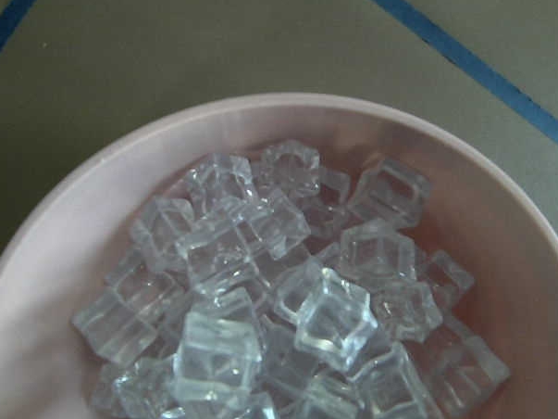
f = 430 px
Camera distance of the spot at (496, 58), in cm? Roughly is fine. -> 23 cm
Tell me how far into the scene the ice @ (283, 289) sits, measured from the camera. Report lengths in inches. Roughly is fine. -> 7 in
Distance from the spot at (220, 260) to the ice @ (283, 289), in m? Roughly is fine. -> 0.03 m
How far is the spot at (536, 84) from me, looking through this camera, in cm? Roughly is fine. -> 23 cm
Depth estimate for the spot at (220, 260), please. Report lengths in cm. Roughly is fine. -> 17 cm
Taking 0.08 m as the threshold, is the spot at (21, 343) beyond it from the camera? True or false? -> True
